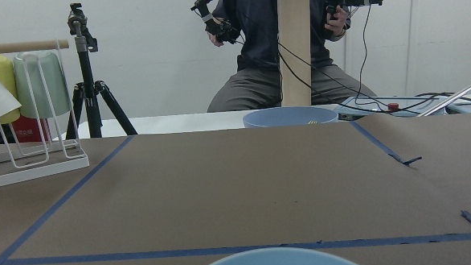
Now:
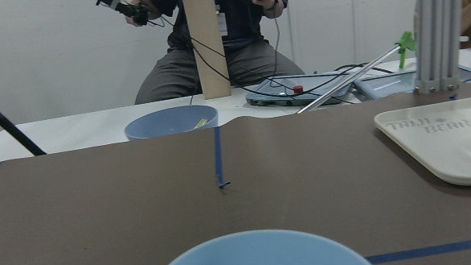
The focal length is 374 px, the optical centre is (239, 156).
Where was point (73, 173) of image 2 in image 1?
[221, 146]
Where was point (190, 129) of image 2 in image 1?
hidden
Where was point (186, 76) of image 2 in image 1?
[258, 92]
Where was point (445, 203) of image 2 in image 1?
out of view
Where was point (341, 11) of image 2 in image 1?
[396, 50]
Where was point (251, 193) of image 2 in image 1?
[445, 170]
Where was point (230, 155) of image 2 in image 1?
[388, 141]
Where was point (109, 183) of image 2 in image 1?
[269, 155]
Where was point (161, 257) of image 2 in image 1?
[392, 212]
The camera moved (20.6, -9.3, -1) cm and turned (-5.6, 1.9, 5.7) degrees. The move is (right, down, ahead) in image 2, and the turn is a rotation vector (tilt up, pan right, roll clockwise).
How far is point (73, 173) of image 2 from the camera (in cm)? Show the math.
Same point in image 1: (221, 146)
Lens distortion: small
With the camera's turn undone = (221, 146) rotated by (5.6, -1.9, -5.7) degrees = (206, 112)
Parallax in x = 206 - 73 = 133 px
Pixels from centre = 206 - 239 = -33 px
Depth = (focal length * move right - pixels from centre * move ahead) / parallax = (374 * 20.6 - (-33) * (-1)) / 133 = (7704.4 - 33) / 133 = 7671.4 / 133 = 57.7 cm
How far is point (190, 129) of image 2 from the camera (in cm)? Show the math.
Same point in image 1: hidden, so can't triangulate
Depth: about 84.7 cm
